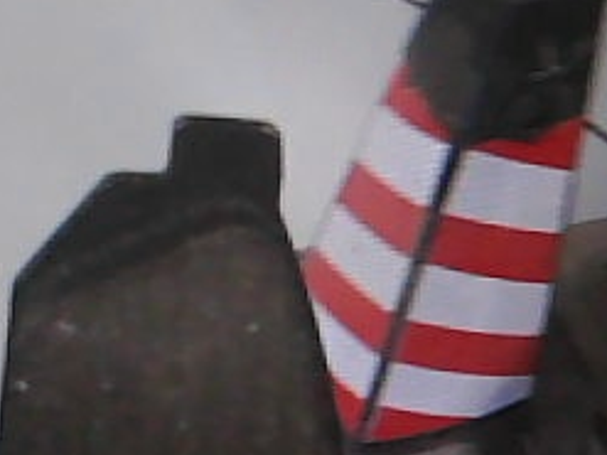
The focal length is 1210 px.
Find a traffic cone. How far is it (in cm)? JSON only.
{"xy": [433, 254], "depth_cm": 100.2}
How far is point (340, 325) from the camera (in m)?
1.166
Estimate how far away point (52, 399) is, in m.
0.129
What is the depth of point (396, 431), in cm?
120.2
